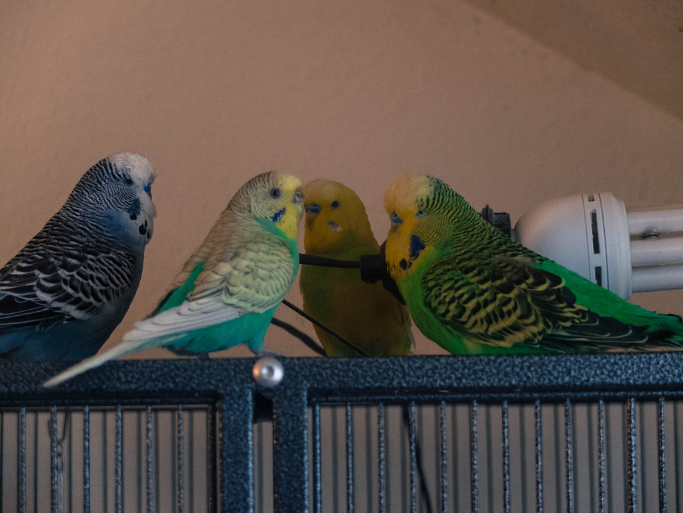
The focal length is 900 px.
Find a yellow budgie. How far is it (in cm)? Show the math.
Location: (345, 284)
Endpoints: (315, 180), (373, 355)
Span in pixels = √((373 − 315)² + (355 − 180)²) = 184 px
Real span ≈ 11.0 cm
Depth = focal length × real span ÷ span in pixels = 900 × 11.0 ÷ 184 = 53.8 cm
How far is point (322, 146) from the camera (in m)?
0.704
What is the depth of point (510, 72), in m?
0.708
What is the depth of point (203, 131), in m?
0.714
